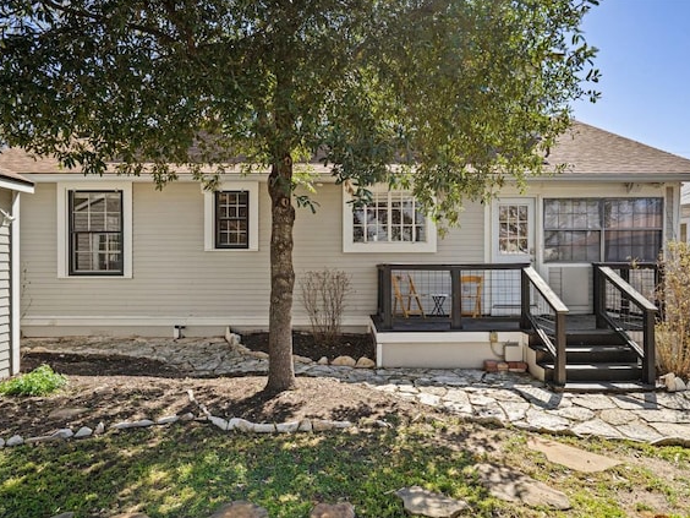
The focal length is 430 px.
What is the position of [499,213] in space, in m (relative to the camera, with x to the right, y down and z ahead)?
(2.99, -0.87, 8.34)

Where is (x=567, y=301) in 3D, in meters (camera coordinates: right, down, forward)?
(4.23, 0.82, 8.21)

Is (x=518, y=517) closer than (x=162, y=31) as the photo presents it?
Yes

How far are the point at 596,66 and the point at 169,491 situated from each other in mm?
5309

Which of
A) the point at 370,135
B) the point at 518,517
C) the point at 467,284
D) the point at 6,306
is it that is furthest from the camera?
the point at 467,284

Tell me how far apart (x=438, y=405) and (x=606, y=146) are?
7.41 metres

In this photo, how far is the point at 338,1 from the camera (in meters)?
3.98

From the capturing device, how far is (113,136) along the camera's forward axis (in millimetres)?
4470

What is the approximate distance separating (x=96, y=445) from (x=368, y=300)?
17.5 ft

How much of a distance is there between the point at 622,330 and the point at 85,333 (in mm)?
9409

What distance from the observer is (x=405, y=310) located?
815 centimetres

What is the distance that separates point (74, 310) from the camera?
28.0 feet

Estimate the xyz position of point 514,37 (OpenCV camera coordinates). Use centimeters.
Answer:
(157, -205, 399)

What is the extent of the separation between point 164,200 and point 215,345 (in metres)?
3.00

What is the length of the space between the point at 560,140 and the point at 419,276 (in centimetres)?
496

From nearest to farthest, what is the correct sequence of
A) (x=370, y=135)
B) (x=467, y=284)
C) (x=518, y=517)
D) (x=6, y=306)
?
(x=518, y=517) → (x=370, y=135) → (x=6, y=306) → (x=467, y=284)

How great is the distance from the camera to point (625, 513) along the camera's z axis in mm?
2893

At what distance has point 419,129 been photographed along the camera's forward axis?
4.57m

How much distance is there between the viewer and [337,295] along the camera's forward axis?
8116mm

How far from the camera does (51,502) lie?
9.88ft

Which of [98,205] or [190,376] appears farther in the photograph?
[98,205]

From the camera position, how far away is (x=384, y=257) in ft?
27.5
